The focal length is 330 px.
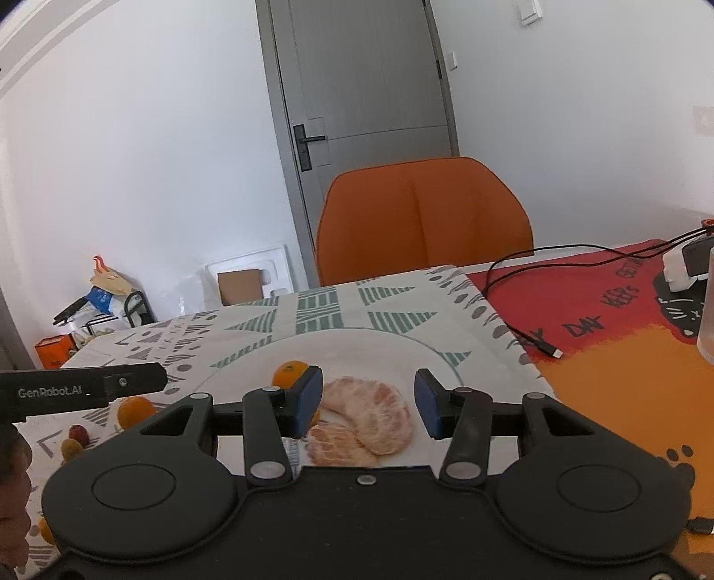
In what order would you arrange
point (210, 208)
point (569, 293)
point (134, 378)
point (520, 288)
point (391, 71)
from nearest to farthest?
point (134, 378)
point (569, 293)
point (520, 288)
point (391, 71)
point (210, 208)

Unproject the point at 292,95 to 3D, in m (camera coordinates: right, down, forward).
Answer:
(-0.361, -0.966, 1.374)

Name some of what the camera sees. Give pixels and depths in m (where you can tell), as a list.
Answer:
- black cable [547,348]
- white plate [371,353]: 0.267 m

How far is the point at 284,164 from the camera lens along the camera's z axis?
4.923 ft

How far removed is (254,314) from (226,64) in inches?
60.53

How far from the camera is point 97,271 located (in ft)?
4.892

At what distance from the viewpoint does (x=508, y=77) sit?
0.895 meters

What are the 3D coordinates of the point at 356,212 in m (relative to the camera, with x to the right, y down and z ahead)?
(-0.021, -0.176, 0.690)

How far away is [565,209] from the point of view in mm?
849

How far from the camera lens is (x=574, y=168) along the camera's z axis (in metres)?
0.746

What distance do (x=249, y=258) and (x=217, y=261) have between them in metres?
0.193

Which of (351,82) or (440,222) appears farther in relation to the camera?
(351,82)

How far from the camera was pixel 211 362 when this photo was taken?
34.2 cm

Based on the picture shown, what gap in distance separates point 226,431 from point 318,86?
5.476 feet

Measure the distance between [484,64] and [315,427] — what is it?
54.00 inches

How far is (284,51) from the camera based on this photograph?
4.192 ft

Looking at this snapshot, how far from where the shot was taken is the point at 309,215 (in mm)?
1612

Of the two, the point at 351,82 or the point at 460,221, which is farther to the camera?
the point at 351,82
